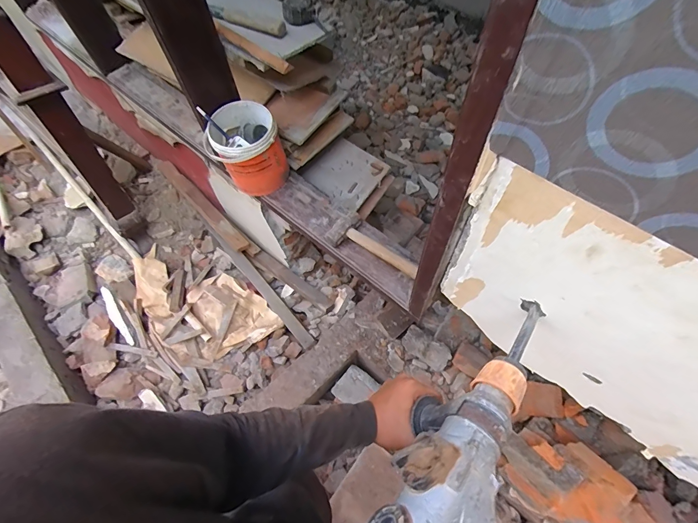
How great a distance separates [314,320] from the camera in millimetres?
1369

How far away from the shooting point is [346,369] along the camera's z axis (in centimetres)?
128.9

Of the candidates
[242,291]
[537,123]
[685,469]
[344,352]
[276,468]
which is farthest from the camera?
[242,291]

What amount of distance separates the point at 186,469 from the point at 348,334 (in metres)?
1.070

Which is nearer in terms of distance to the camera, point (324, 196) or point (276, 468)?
point (276, 468)

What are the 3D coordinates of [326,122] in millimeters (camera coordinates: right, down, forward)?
(-74, -455, 1173)

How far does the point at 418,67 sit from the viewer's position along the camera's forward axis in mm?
2219

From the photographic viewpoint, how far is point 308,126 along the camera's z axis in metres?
1.077

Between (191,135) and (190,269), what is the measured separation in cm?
67.3

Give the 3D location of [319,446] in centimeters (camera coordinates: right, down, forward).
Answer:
(-3.5, 22.1, 42.6)

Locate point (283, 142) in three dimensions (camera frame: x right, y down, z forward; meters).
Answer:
(-0.199, -0.360, 1.085)

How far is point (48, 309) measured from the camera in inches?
62.88

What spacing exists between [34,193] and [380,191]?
193.6cm

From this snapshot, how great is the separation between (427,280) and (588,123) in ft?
1.392

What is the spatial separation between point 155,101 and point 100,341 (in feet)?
3.227

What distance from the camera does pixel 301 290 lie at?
4.900 ft

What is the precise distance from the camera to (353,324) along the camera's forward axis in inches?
52.15

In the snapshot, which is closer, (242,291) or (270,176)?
(270,176)

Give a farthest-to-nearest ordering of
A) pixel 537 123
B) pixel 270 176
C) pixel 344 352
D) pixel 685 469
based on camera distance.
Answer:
pixel 344 352, pixel 270 176, pixel 685 469, pixel 537 123

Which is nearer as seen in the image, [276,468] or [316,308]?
[276,468]

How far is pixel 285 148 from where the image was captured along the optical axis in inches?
43.19

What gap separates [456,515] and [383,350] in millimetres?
982

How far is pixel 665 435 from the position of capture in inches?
20.85
